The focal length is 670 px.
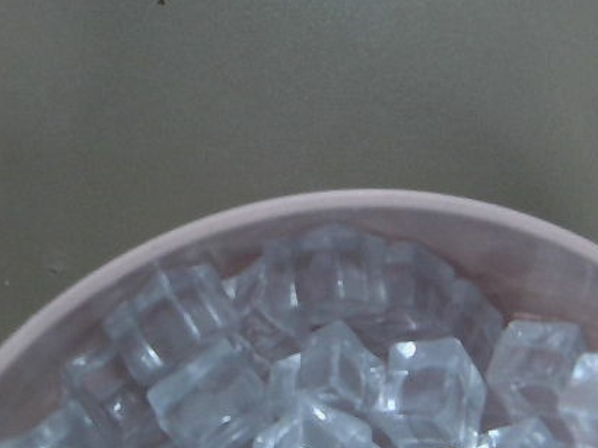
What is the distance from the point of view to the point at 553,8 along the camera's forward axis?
0.788 feet

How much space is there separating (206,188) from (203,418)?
85 millimetres

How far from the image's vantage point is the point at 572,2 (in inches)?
9.49

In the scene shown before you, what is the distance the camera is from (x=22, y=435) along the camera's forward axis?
0.160 meters

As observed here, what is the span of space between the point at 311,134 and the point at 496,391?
101 millimetres

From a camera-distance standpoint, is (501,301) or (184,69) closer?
(501,301)

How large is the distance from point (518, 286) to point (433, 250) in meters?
0.023

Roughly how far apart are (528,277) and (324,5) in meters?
0.117

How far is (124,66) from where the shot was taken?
0.220 metres

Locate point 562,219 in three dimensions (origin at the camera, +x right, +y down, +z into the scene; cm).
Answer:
(9.3, -0.2, 24.5)

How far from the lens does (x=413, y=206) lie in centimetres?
13.8

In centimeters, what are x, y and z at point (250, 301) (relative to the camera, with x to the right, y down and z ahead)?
(-1.3, 2.0, 17.4)

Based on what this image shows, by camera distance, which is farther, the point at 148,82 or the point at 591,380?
the point at 148,82

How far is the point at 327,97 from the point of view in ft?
0.756

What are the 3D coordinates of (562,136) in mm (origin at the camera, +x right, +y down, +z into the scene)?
(93, -31, 243)

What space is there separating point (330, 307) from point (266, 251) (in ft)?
0.076

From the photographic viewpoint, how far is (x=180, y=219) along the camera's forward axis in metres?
0.226

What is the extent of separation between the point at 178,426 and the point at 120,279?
0.049 m

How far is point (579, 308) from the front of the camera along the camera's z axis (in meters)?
0.163

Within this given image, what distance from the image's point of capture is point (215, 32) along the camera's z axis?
0.224 meters

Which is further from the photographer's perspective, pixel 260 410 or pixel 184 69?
pixel 184 69
